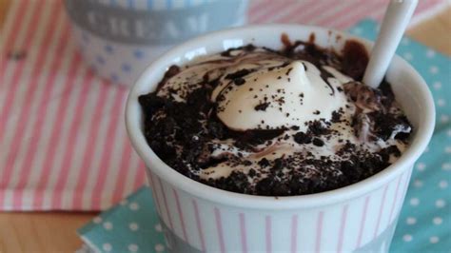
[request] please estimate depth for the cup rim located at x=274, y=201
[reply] 29.6cm
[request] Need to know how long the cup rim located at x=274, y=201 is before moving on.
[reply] 9.0cm
